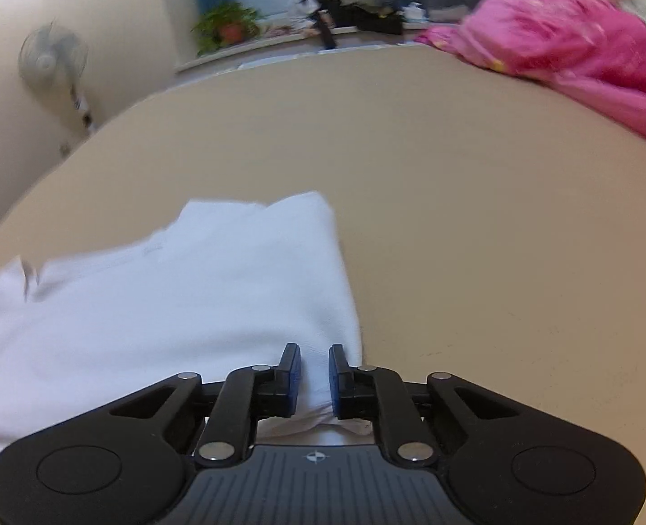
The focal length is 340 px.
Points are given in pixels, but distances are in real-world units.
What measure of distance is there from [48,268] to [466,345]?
1.273ft

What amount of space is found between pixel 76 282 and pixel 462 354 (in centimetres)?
30.4

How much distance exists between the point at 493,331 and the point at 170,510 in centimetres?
20.5

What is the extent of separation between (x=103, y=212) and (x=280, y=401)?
443 mm

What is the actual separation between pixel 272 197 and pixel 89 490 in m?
0.326

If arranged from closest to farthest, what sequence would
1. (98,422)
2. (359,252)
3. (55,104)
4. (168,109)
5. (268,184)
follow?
(98,422) → (359,252) → (268,184) → (168,109) → (55,104)

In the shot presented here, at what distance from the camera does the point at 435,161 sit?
36.0 centimetres

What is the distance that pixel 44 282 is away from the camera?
244mm

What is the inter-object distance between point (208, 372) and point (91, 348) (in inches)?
3.90

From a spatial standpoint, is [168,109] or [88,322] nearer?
[88,322]

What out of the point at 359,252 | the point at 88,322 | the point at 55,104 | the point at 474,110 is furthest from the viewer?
the point at 55,104

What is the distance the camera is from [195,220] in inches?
11.57

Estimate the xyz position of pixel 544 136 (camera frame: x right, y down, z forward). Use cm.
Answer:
(32.3, -18.7, 39.5)

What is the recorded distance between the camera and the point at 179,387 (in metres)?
0.084

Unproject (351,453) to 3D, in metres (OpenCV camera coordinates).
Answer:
(0.006, 0.037, 0.059)

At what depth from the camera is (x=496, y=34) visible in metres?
0.645

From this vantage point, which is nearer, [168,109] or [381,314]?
[381,314]

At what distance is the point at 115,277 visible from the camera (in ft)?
0.752

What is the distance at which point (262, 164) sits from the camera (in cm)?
40.7

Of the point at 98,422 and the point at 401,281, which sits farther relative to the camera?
the point at 401,281

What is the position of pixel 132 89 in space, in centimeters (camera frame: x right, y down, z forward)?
(-113.9, -105.8, 161.7)

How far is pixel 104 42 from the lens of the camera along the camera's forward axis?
4.521 feet

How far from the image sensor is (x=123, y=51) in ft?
4.763
